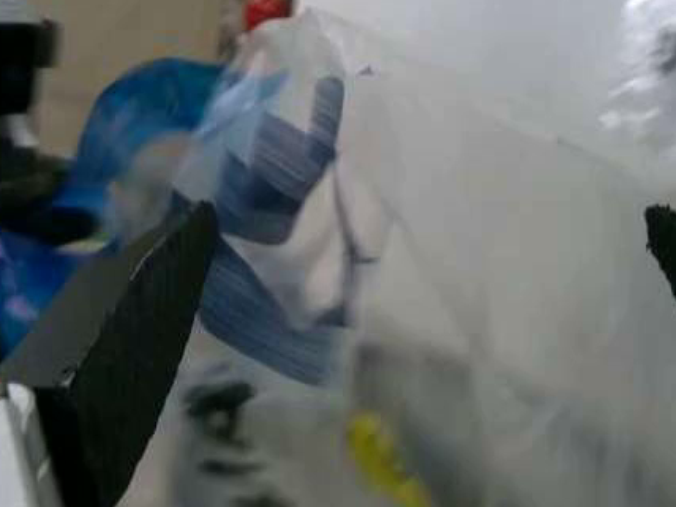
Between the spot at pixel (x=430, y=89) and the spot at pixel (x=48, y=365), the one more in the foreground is the spot at pixel (x=48, y=365).
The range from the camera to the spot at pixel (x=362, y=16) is 79.5 cm.
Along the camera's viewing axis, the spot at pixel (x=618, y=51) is 48.7 cm out.
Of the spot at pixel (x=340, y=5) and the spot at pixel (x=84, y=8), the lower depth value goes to the spot at pixel (x=340, y=5).
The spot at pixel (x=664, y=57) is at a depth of 42.8 cm.
